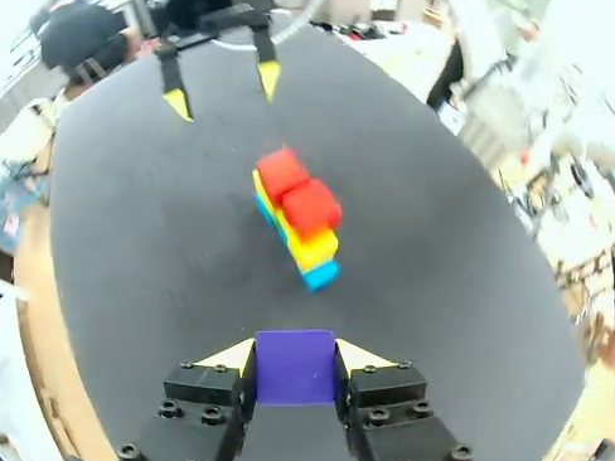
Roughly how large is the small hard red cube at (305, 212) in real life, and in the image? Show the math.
Real size ≈ 3.8 cm
Edges: (289, 223), (334, 196)
Size in pixels = √((334 − 289)² + (223 − 196)²) = 52 px
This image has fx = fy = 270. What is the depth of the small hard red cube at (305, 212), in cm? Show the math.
Depth = focal length × real size / size in pixels = 270 × 3.8 / 52 = 19.7 cm
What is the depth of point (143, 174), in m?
0.337
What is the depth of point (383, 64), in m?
1.662
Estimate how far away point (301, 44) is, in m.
0.466
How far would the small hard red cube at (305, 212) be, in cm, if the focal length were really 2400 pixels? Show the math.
Depth = focal length × real size / size in pixels = 2400 × 3.8 / 52 = 175.4 cm
